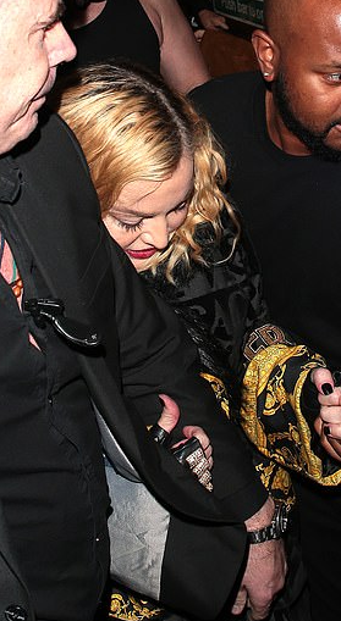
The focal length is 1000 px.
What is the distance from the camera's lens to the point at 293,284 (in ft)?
8.03

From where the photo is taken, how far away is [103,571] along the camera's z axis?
188cm

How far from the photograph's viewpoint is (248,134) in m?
2.60

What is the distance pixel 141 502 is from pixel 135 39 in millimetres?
2081

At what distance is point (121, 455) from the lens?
6.17 feet

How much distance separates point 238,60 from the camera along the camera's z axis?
15.7ft

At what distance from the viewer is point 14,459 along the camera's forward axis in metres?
1.65

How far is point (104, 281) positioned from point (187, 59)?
206 cm

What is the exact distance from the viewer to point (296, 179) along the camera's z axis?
2.46 m

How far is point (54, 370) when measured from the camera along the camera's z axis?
1.75 metres

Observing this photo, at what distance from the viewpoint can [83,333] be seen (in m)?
1.73

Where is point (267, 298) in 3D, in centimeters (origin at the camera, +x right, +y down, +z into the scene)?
(24, -3, 253)

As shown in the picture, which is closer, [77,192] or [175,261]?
[77,192]

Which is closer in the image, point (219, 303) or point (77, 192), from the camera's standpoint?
point (77, 192)

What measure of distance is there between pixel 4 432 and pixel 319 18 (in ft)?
4.32

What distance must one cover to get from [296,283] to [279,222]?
154mm

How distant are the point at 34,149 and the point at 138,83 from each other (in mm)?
519

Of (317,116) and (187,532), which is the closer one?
(187,532)

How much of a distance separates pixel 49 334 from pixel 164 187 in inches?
24.1

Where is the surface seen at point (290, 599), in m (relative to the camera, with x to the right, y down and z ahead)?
(0.27, 0.66, 2.26)

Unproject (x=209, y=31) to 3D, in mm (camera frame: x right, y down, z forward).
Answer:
(192, -1374, 5055)
